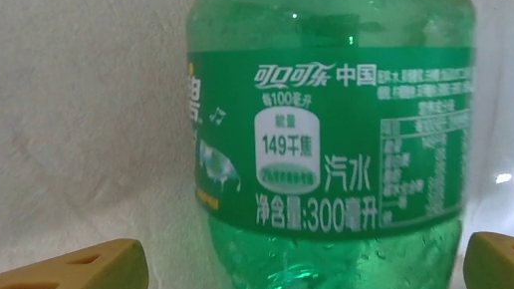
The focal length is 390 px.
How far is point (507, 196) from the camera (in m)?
0.098
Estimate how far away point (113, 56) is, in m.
0.107
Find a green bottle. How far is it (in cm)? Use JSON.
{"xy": [330, 22], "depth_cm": 6.1}
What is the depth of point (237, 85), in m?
0.064
